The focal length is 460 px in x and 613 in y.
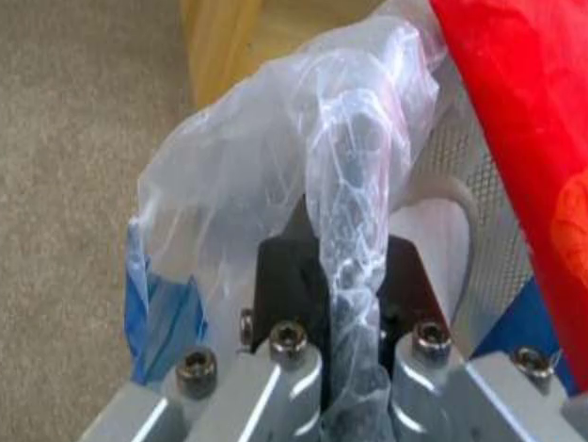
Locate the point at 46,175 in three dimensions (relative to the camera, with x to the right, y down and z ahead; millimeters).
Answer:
(-261, -36, 485)

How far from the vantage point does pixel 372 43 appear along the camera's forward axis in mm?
119

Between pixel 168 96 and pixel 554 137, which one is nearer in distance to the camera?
pixel 554 137

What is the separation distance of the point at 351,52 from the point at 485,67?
0.04 m

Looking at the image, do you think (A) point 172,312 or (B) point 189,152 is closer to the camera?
(B) point 189,152

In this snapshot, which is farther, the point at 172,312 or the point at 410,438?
the point at 172,312

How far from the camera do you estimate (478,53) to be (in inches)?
4.95

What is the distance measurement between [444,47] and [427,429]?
0.08 meters

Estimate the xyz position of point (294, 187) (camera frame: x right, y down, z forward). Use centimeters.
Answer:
(0.0, -0.7, 12.9)

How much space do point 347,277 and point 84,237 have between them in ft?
1.41

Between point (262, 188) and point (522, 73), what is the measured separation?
0.241 ft

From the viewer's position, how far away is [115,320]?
1.422 feet

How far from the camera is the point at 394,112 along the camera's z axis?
10.9cm

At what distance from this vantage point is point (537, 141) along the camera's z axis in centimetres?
12.3

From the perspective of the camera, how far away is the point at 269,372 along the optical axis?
0.267ft

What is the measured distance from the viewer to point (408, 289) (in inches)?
4.39

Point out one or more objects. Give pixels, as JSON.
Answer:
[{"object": "bag", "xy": [348, 176]}]

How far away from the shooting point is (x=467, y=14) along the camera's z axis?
125 millimetres
